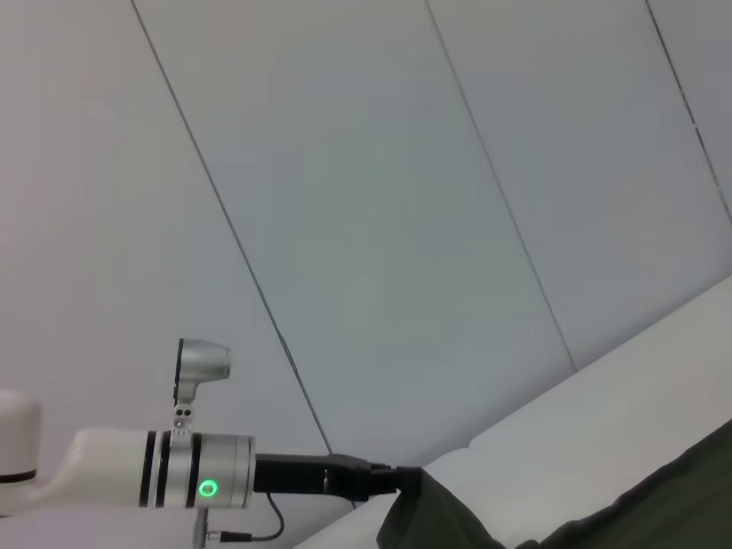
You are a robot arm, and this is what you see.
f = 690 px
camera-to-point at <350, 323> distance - 89.8 cm
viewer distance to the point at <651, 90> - 113.0 cm
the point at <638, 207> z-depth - 110.9 cm
